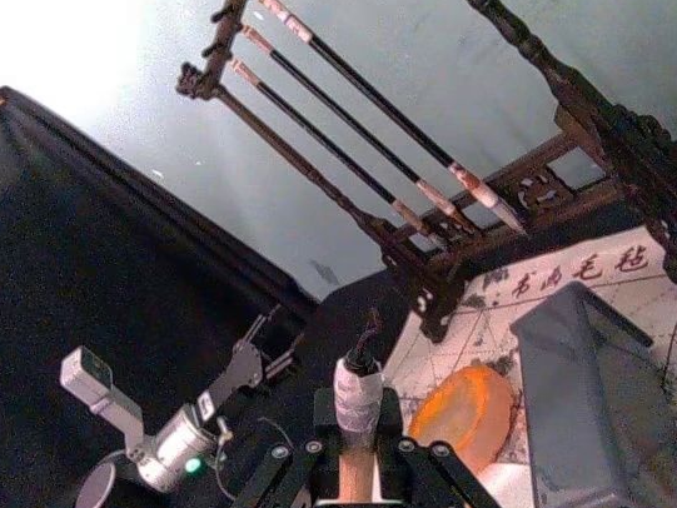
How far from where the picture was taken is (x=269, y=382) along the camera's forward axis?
516 millimetres

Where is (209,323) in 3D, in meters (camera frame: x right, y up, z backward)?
(-0.280, -0.151, -1.069)

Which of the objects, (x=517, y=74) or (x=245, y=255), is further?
(x=245, y=255)

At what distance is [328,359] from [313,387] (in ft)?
0.17

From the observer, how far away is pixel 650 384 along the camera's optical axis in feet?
0.80

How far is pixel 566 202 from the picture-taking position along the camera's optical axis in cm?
34.7

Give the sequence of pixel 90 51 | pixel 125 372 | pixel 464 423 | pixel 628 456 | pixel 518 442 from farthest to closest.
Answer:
pixel 125 372
pixel 90 51
pixel 464 423
pixel 518 442
pixel 628 456

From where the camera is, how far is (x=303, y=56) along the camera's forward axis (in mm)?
537

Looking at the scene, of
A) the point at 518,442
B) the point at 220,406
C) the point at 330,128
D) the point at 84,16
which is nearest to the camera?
the point at 518,442

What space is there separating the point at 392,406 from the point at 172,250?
1010 millimetres

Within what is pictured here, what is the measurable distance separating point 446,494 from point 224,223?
1003 mm

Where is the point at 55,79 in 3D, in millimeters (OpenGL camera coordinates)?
(-552, 341, -942)

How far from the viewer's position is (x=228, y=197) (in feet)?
3.15

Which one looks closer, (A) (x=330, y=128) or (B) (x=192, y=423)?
(B) (x=192, y=423)

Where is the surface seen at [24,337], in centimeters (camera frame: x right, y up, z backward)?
(-61.0, -16.2, -94.6)

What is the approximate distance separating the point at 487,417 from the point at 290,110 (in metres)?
0.28

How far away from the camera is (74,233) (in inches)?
40.48

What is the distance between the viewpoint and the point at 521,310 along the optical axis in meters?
0.42

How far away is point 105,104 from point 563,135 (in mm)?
865

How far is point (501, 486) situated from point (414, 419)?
103mm

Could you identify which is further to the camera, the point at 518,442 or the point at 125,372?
the point at 125,372

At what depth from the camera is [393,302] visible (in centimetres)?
69.1

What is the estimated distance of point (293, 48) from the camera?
21.04 inches
